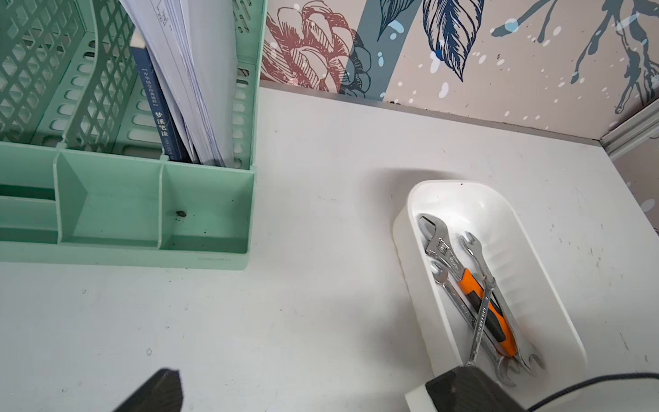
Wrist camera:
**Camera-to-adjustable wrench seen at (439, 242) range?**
About 424mm.

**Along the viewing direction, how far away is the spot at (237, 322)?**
Maybe 312mm.

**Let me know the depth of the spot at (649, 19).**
Its depth is about 540mm.

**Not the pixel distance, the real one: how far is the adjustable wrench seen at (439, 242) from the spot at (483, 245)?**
Approximately 75mm.

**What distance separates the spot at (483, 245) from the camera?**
Approximately 446mm.

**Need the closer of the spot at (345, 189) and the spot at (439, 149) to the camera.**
That would be the spot at (345, 189).

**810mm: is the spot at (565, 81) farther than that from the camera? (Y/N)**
N

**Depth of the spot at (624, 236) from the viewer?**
Around 567mm.

